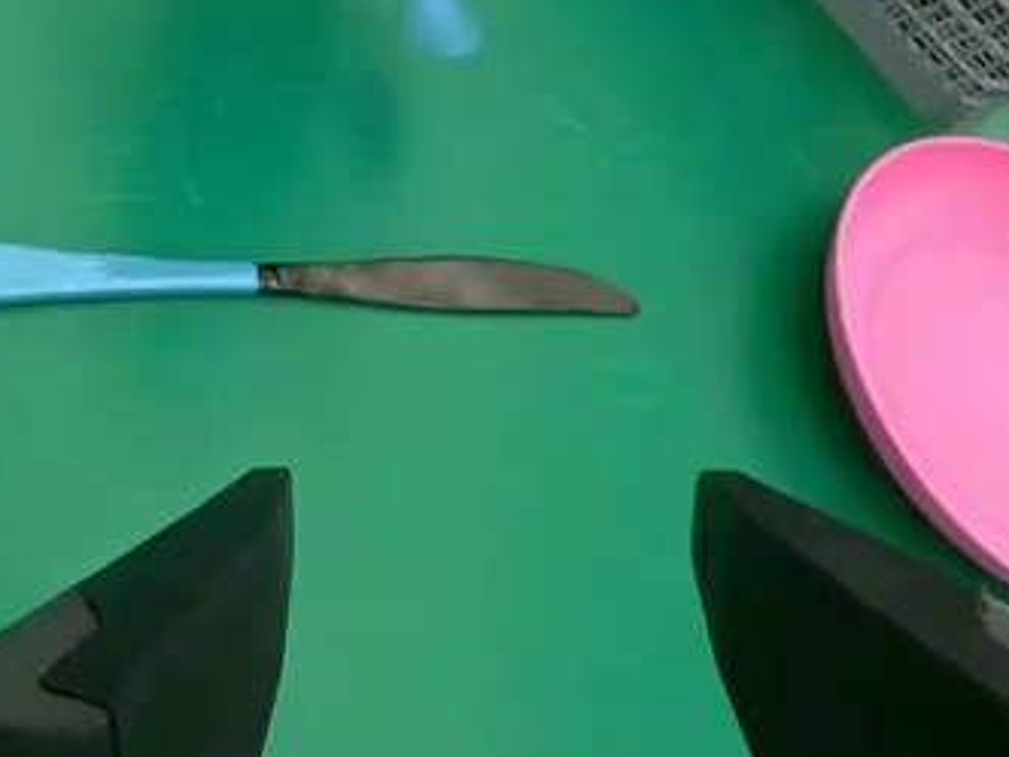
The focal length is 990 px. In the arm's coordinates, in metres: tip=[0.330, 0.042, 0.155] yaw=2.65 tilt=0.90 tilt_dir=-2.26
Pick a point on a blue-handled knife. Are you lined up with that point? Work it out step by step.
Blue-handled knife: at (250, 278)
Where the gripper would land if lowered vertically: (291, 713)
Gap right in the picture ≈ -0.021 m
Gap up in the picture ≈ 0.122 m
Picture right, in the arm's axes = (cos(yaw), sin(yaw)) = (cos(2.65), sin(2.65)) = (-0.882, 0.472)
Picture up, in the arm's axes = (-sin(yaw), cos(yaw)) = (-0.472, -0.882)
Move = gap right * picture right + gap up * picture up = -0.021 * (-0.882, 0.472) + 0.122 * (-0.472, -0.882) = (-0.039, -0.118) m
Target = tip + move = (0.330, 0.042) + (-0.039, -0.118) = (0.291, -0.076) m
Length of the move = sqrt((-0.039)^2 + (-0.118)^2) = 0.124 m
Lined up (within 0.02 m)? 0.124 >= 0.02, so no
